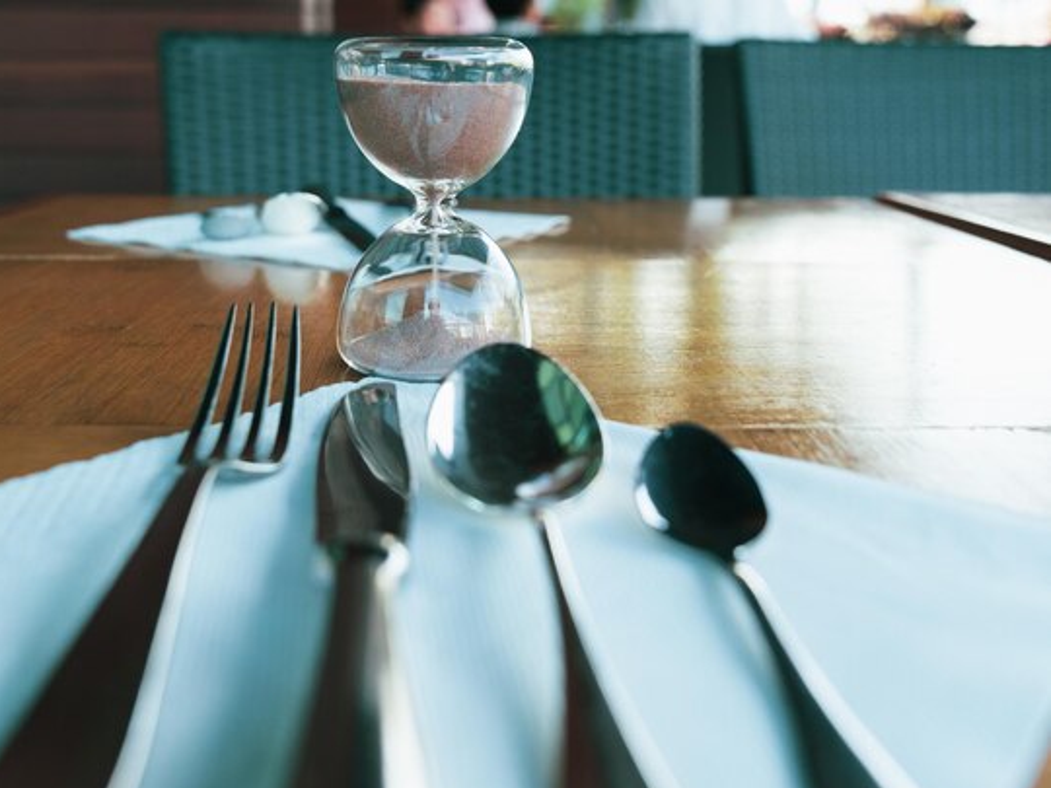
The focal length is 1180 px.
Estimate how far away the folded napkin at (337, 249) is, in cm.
79.1
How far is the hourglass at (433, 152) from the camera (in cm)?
46.4
